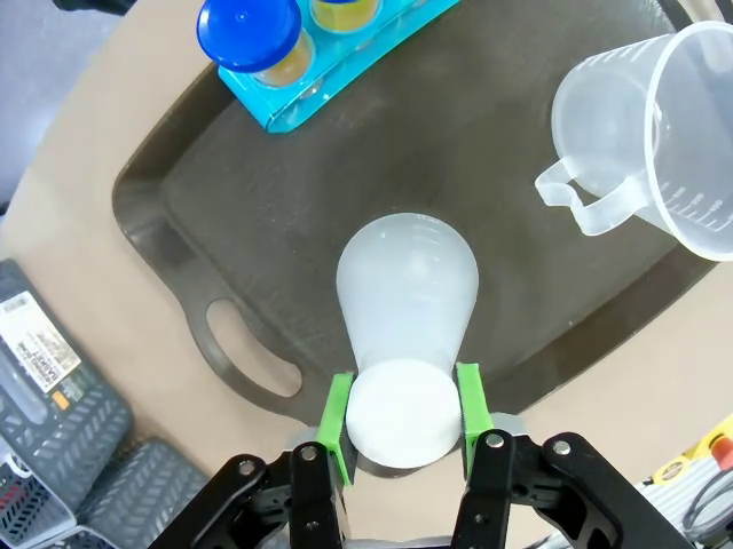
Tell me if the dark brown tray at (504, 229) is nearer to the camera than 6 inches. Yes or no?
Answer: No
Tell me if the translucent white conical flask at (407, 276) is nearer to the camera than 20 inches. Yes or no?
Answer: Yes
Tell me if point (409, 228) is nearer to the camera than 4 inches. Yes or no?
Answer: No
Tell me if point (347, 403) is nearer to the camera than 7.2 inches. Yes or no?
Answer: Yes
